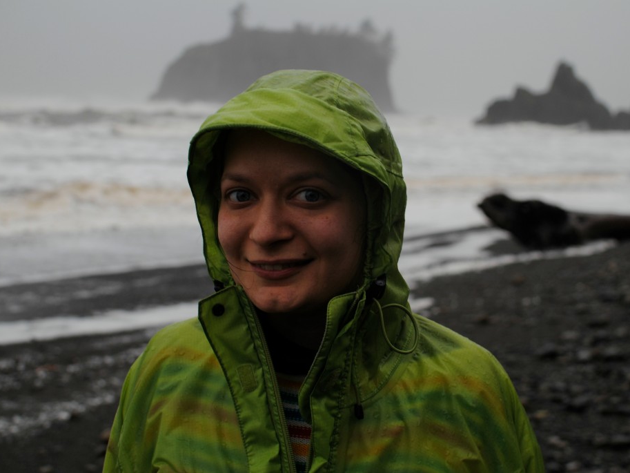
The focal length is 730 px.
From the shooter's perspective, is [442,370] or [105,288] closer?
[442,370]

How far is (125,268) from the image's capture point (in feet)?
31.2

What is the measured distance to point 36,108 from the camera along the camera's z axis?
32.8m

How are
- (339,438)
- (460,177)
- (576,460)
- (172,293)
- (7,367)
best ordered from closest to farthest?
(339,438) < (576,460) < (7,367) < (172,293) < (460,177)

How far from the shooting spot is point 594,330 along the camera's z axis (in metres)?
5.68

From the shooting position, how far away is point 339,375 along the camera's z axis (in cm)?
178

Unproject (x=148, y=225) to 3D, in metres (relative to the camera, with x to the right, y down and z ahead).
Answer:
(-3.08, -0.20, 13.64)

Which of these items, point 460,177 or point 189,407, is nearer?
point 189,407

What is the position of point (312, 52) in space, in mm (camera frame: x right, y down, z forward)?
(-236, -15795, 63193)

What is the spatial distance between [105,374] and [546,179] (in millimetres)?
21982

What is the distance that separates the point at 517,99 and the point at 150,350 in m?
75.6

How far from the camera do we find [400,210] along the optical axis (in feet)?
6.55

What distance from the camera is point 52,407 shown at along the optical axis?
5.00 metres

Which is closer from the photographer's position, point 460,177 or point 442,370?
point 442,370

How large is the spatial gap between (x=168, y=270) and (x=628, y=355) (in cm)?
604

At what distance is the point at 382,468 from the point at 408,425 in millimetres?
117

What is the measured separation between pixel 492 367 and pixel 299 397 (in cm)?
52

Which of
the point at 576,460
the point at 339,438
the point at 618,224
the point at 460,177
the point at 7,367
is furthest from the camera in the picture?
the point at 460,177

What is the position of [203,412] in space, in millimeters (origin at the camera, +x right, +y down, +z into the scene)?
(-274, 434, 1817)

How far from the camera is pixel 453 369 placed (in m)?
1.84

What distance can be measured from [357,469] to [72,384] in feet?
13.8

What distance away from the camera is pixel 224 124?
5.71 ft

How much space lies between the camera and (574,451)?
3827mm
